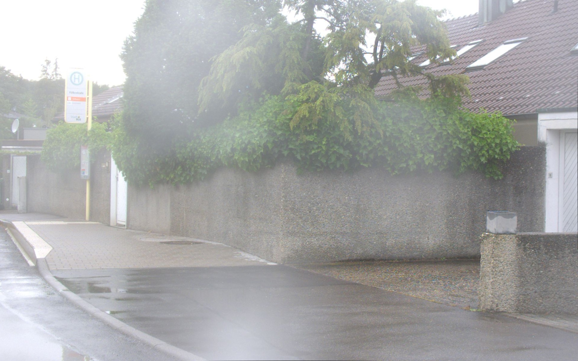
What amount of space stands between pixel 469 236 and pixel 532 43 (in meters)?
10.6

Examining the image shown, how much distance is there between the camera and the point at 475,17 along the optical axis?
3430cm

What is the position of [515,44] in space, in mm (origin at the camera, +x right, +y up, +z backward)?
(5826, 3366, -26294)

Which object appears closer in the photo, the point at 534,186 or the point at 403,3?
the point at 403,3

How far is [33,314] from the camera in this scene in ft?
34.7

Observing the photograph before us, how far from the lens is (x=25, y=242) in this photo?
2001 centimetres

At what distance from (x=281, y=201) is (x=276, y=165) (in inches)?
21.2

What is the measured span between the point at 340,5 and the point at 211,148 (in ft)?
10.5

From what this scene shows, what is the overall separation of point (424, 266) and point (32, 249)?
717cm

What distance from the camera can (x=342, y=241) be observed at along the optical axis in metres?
15.4

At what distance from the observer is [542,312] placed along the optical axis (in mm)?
10581

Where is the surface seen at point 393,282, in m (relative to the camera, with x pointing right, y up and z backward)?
(1.37, -1.36, -13.27)

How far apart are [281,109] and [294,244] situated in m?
1.98

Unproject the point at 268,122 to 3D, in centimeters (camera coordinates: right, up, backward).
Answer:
(-28, 79, -1516)

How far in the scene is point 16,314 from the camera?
10580 mm

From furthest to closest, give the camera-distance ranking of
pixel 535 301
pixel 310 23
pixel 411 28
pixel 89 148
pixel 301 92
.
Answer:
pixel 89 148 → pixel 310 23 → pixel 301 92 → pixel 411 28 → pixel 535 301

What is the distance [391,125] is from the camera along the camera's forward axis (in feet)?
49.6

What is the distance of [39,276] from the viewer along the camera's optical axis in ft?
45.9

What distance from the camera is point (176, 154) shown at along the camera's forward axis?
63.9ft

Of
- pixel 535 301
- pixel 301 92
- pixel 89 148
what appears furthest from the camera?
pixel 89 148

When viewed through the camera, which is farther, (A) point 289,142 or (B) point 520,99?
(B) point 520,99

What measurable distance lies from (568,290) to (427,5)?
5.82 m

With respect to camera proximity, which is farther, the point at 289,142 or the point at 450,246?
the point at 450,246
